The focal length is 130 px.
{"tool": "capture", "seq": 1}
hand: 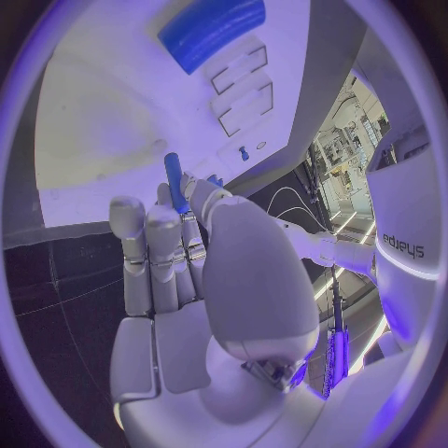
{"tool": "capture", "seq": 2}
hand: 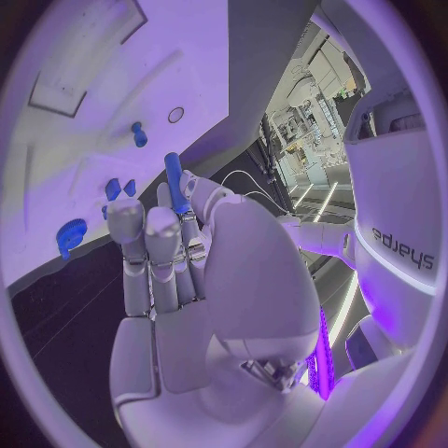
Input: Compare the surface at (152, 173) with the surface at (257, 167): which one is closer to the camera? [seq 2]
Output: The surface at (152, 173).
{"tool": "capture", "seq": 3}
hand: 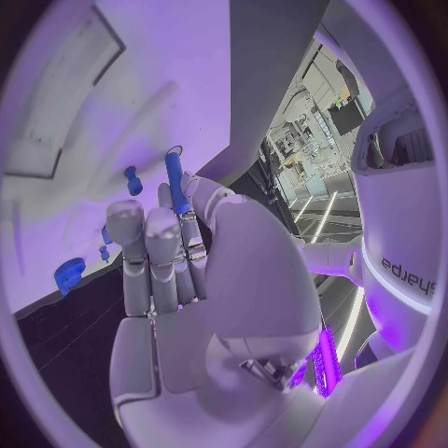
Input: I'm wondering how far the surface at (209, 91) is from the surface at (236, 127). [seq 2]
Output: 7.4 inches.
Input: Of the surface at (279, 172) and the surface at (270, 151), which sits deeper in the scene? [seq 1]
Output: The surface at (279, 172).
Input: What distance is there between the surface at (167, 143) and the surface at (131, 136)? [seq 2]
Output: 2.9 inches.
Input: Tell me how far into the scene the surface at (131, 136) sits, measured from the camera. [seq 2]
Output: 4.2 inches.
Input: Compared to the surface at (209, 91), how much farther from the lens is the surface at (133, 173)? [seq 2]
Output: 1.5 inches.
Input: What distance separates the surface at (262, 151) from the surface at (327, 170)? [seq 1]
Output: 123.9 inches.
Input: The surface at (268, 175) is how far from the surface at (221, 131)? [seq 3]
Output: 23.1 inches.
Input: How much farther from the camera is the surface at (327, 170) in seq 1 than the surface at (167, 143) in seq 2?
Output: 78.3 inches.
